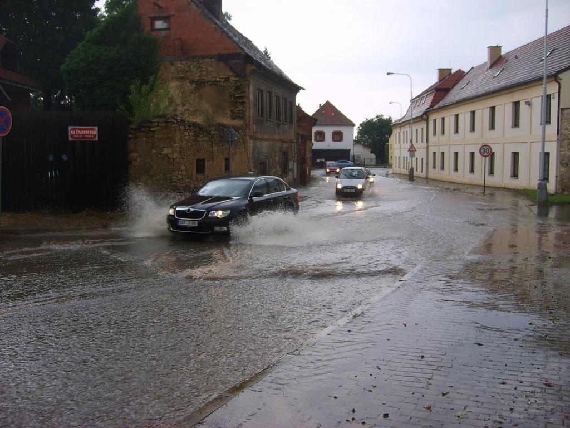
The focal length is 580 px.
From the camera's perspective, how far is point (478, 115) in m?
41.4

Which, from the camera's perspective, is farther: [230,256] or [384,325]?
[230,256]

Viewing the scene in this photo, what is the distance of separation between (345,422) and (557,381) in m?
1.91

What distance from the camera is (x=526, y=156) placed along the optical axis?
110 ft

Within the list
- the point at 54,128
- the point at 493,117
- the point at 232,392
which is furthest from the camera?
the point at 493,117

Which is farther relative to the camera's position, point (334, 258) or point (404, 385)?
point (334, 258)

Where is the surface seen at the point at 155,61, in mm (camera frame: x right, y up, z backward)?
(-6513, 7662, -29203)

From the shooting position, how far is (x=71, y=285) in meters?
8.48

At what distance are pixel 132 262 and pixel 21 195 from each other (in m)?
8.58

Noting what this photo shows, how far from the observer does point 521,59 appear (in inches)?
1533

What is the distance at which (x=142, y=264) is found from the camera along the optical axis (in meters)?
10.3

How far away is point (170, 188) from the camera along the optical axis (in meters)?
18.8

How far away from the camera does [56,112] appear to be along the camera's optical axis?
17.3m

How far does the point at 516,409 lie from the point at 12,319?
17.6 feet

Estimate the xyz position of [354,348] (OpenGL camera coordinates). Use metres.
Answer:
(0.66, -1.29, -5.56)

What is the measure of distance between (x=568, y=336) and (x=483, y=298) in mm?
1897

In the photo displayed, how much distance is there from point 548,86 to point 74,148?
24.2 metres

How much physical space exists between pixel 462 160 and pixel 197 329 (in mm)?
42024

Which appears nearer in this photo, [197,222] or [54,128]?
[197,222]

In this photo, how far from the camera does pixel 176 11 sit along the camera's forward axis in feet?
96.8

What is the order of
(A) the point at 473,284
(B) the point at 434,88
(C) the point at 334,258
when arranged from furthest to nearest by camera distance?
(B) the point at 434,88
(C) the point at 334,258
(A) the point at 473,284

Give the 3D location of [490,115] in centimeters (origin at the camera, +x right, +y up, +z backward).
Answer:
(1397, 673, -3953)

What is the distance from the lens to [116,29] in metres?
29.2
